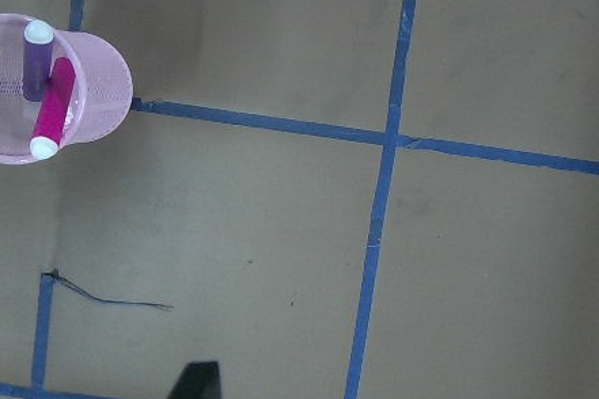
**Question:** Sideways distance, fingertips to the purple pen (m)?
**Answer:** left by 0.198

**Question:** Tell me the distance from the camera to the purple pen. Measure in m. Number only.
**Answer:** 0.361

